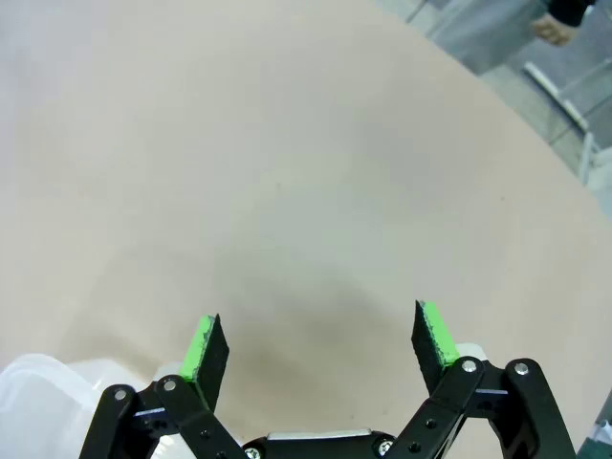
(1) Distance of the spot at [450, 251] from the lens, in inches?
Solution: 10.2 inches
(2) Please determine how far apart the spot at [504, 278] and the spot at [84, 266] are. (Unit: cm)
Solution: 34.0 centimetres
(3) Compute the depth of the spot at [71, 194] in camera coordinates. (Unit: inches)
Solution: 9.0 inches
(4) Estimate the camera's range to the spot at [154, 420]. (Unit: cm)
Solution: 8.9 centimetres
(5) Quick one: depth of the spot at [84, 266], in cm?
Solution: 22.4 centimetres
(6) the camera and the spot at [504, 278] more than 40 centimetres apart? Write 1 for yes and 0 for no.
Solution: 0
